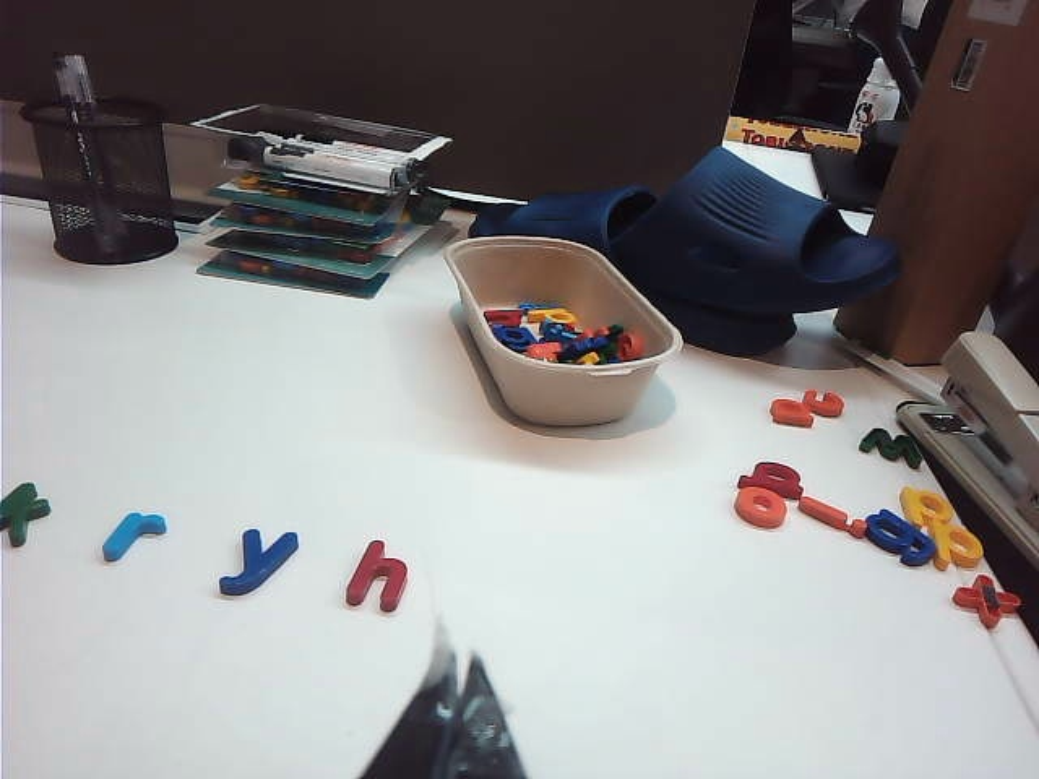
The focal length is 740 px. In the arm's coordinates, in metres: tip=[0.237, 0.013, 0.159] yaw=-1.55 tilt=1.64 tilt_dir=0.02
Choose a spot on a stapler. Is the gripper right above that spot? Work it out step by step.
Stapler: pixel (989, 414)
Spot straight below the gripper: below the image
Error right in the image ≈ 0.262 m
Error up in the image ≈ 0.282 m
Image right, in the arm's axes = (cos(yaw), sin(yaw)) = (cos(-1.55), sin(-1.55)) = (0.021, -1.000)
Image up, in the arm's axes = (-sin(yaw), cos(yaw)) = (1.000, 0.021)
Move = error right × image right + error up × image up = 0.262 × (0.021, -1.000) + 0.282 × (1.000, 0.021) = (0.288, -0.256) m
New position = tip + move = (0.237, 0.013) + (0.288, -0.256) = (0.525, -0.243) m
Length of the move = √(0.288² + (-0.256)²) = 0.385 m
Lined up (within 0.02 m)? 0.385 ≥ 0.02, so no
